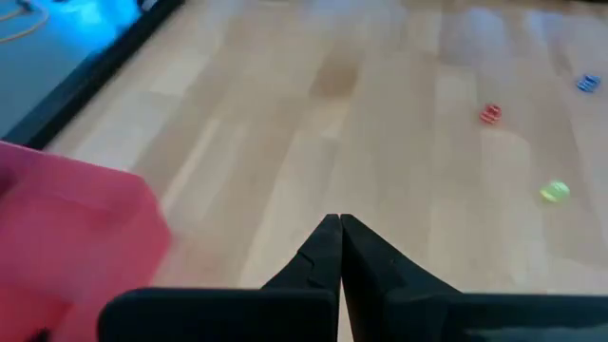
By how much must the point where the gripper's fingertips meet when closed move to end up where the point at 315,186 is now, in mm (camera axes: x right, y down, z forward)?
(-2, -7, 179)

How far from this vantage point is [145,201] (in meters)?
0.219

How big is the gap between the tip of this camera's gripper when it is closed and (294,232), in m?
0.157

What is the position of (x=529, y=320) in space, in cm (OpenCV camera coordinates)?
(2.6, 1.7, 3.6)

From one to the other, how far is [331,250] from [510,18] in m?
0.536

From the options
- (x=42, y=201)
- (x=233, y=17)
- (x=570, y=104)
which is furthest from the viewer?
(x=233, y=17)

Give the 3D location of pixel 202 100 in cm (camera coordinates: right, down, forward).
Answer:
(-12.0, -8.5, 35.6)

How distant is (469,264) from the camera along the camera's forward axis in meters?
0.246

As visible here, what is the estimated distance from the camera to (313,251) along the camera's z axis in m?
0.075

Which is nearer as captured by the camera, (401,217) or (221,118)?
(401,217)

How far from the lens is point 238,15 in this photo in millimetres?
456

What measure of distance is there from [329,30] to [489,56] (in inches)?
8.51

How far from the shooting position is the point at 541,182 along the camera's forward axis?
28.9 centimetres

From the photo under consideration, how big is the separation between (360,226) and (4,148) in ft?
0.994

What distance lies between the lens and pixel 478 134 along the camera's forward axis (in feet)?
1.065

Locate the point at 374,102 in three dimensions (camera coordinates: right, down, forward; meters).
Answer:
(0.078, -0.082, 0.353)

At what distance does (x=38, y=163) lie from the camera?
0.823 ft

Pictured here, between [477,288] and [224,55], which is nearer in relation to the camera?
[477,288]

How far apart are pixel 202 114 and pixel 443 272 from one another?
0.934 ft

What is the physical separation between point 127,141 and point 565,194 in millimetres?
433

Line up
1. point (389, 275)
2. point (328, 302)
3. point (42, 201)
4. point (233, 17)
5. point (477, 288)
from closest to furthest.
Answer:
point (328, 302) → point (389, 275) → point (477, 288) → point (42, 201) → point (233, 17)

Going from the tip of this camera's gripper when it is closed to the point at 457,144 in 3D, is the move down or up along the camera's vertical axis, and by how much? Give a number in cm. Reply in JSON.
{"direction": "up", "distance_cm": 4.9}

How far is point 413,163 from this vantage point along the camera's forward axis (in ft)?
0.995

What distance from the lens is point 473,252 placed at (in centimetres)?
25.1

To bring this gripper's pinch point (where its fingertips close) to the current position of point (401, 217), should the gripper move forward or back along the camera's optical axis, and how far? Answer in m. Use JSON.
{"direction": "forward", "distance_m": 0.160}

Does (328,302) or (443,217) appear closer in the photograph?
(328,302)

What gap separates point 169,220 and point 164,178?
0.157 ft
